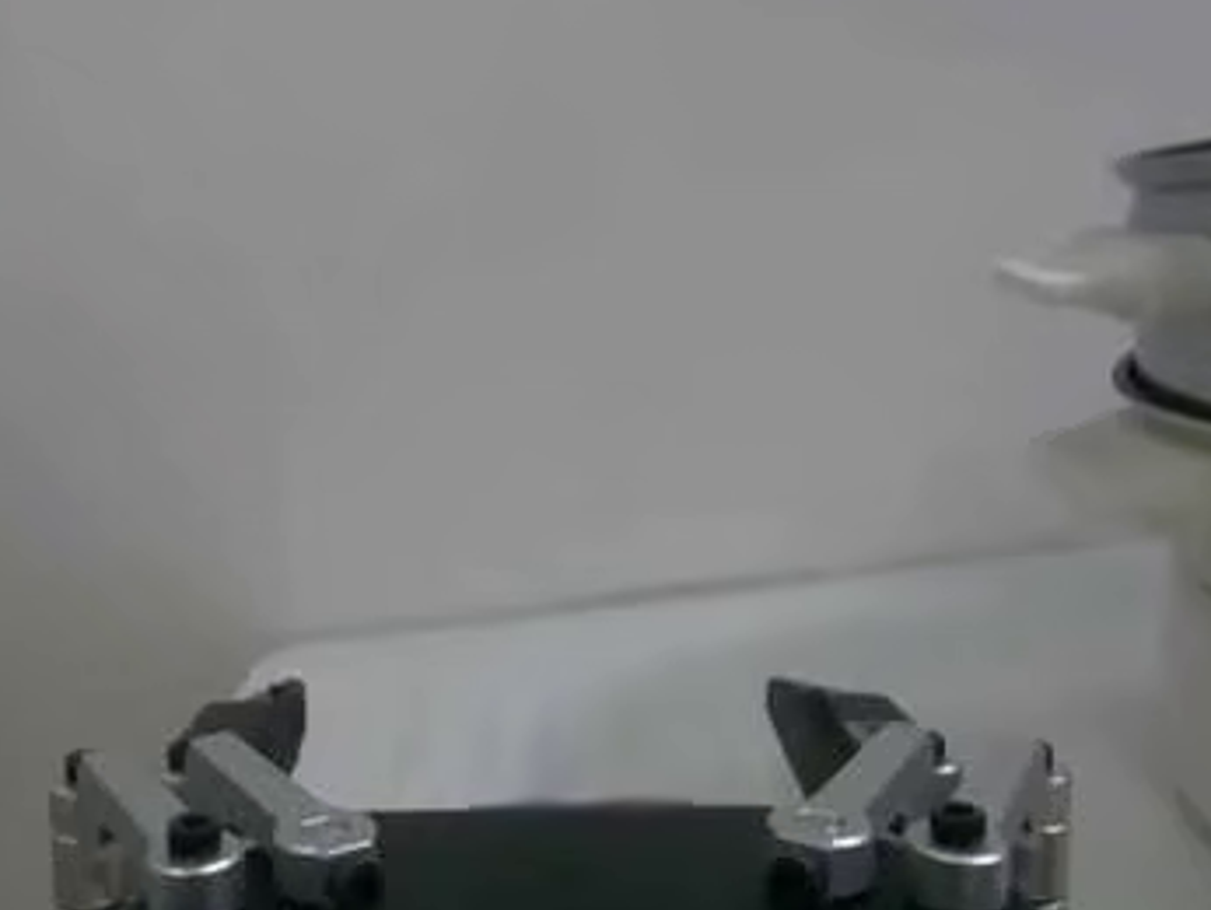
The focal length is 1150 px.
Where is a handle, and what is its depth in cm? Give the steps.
Pixel: (1135, 474)
Edge pixels: (1132, 518), (1172, 440)
Size in pixels = √((1172 - 1132)² + (518 - 440)²) = 88 px
True size ≈ 2.6 cm
Depth = focal length · true size / size in pixels = 1150 · 2.6 / 88 = 34.0 cm
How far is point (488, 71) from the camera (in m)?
0.64
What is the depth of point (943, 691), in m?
0.50
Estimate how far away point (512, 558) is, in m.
0.69
